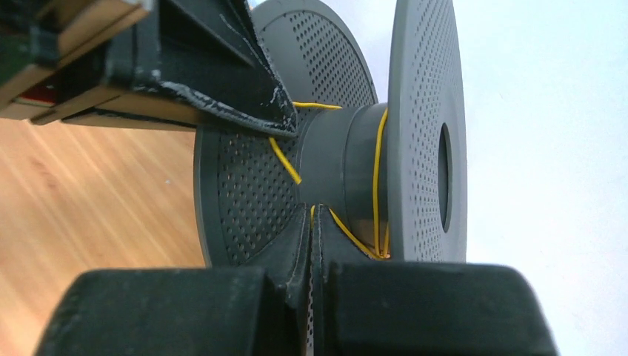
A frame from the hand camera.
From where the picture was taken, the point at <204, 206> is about 11 cm away.
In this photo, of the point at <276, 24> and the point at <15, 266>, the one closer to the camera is the point at <276, 24>.
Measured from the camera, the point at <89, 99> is 7 cm away.
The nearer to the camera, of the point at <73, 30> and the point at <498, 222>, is the point at <73, 30>.
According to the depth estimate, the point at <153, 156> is 24 cm from the camera.
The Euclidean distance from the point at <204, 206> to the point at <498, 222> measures 33 cm.
